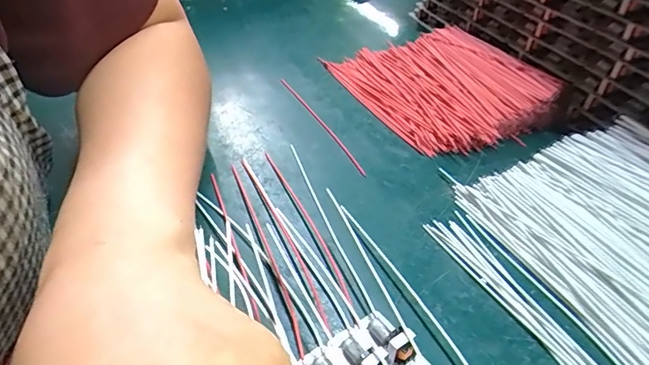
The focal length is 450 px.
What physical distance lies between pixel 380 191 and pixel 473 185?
57 mm

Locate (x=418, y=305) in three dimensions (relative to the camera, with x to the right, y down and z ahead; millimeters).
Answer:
(43, 57, 210)

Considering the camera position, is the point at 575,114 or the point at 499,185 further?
the point at 575,114

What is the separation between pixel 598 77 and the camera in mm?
324

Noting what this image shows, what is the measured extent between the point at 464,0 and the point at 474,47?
0.239 ft

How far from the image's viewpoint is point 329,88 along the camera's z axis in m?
0.381

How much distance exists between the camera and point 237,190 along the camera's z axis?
27.8 centimetres

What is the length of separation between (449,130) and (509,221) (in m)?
0.092

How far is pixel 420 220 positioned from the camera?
25.9 cm

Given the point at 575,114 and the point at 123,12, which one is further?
the point at 575,114

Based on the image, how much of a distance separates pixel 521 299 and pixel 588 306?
29 millimetres

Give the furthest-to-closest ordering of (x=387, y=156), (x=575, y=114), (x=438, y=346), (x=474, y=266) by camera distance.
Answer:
(x=575, y=114)
(x=387, y=156)
(x=474, y=266)
(x=438, y=346)

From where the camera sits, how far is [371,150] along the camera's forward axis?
31.2 cm

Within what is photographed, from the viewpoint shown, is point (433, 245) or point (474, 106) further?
point (474, 106)

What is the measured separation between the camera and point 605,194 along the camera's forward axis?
25.3cm

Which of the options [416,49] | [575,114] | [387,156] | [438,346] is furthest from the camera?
[416,49]

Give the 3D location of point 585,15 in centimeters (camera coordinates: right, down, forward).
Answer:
(18.6, -11.9, 32.3)

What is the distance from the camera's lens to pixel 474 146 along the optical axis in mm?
314

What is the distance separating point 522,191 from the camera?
0.868 ft

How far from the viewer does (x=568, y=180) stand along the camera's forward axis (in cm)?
26.7

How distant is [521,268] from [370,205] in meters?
0.088

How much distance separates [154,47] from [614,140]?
28.1 centimetres

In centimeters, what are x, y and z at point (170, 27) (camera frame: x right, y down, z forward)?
(-9.3, -9.4, 27.5)
